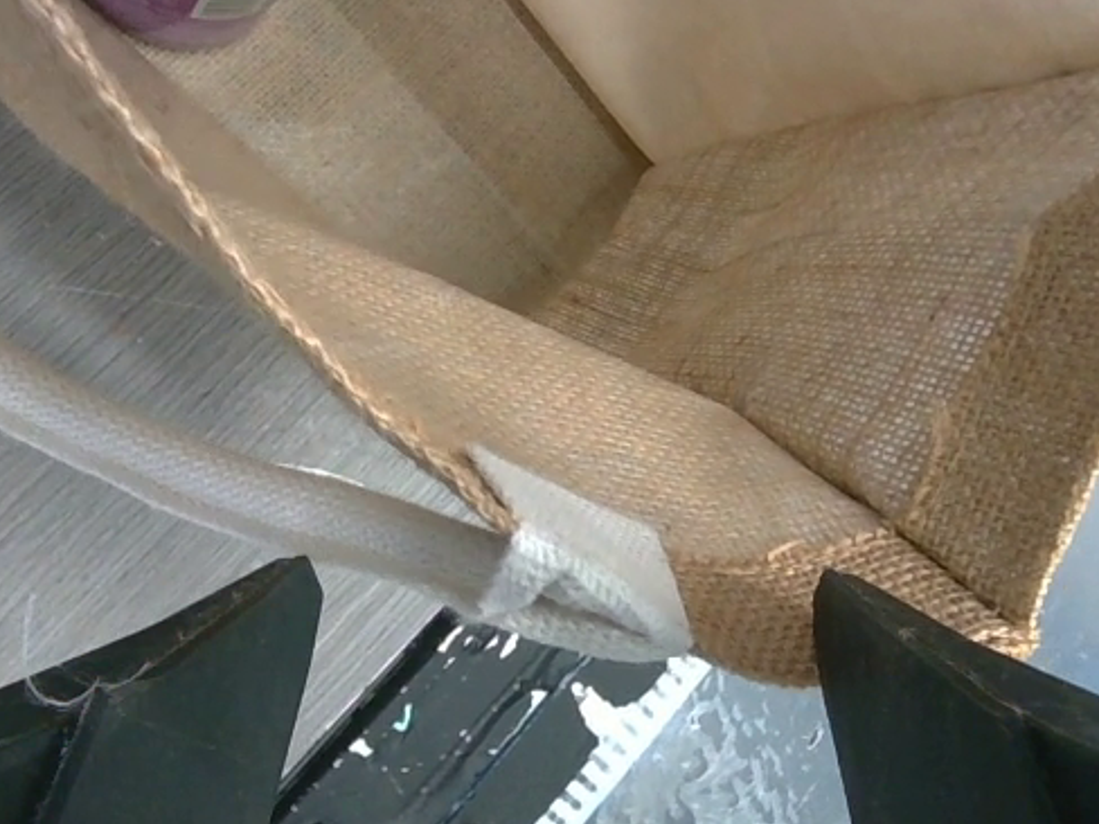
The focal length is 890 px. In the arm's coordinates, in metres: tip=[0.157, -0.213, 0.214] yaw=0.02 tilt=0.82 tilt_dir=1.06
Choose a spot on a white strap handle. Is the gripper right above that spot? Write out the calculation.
White strap handle: at (584, 579)
Going straight down, the gripper lands at: (563, 582)
Error right in the image: about -0.015 m (as if seen from straight overhead; perspective puts the point's pixel right of the landing spot)
Error up in the image: about 0.011 m
Image right, in the arm's axes = (cos(yaw), sin(yaw)) = (cos(0.02), sin(0.02)) = (1.000, 0.020)
Image up, in the arm's axes = (-sin(yaw), cos(yaw)) = (-0.020, 1.000)
Move = error right * image right + error up * image up = -0.015 * (1.000, 0.020) + 0.011 * (-0.020, 1.000) = (-0.015, 0.011) m
Goal = tip + move = (0.157, -0.213) + (-0.015, 0.011) = (0.142, -0.202) m
Distance to move = sqrt((-0.015)^2 + 0.011^2) = 0.019 m
Lined up (within 0.02 m)? 0.019 < 0.02, so yes
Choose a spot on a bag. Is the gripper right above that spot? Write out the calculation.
Bag: at (843, 336)
Going straight down, the gripper lands at: (563, 582)
Error right in the image: about 0.083 m
Error up in the image: about 0.039 m
Image right, in the arm's axes = (cos(yaw), sin(yaw)) = (cos(0.02), sin(0.02)) = (1.000, 0.020)
Image up, in the arm's axes = (-sin(yaw), cos(yaw)) = (-0.020, 1.000)
Move = error right * image right + error up * image up = 0.083 * (1.000, 0.020) + 0.039 * (-0.020, 1.000) = (0.082, 0.041) m
Goal = tip + move = (0.157, -0.213) + (0.082, 0.041) = (0.239, -0.172) m
Distance to move = sqrt(0.082^2 + 0.041^2) = 0.092 m
Lined up (within 0.02 m)? 0.092 >= 0.02, so no
